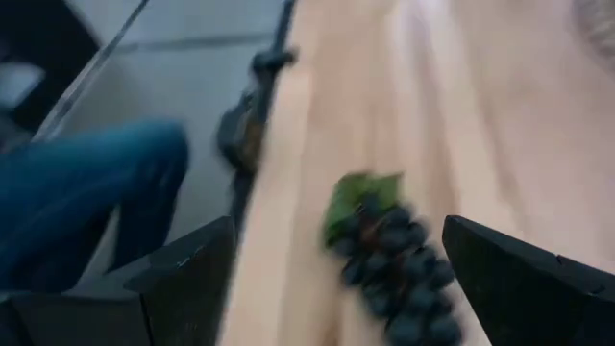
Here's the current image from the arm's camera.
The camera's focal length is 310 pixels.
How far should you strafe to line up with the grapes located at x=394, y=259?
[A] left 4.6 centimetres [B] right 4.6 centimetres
[B] right 4.6 centimetres
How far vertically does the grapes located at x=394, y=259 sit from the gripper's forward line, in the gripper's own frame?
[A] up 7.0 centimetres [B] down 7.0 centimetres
[B] down 7.0 centimetres
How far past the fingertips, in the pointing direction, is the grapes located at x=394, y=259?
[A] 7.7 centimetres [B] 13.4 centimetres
[A] 7.7 centimetres
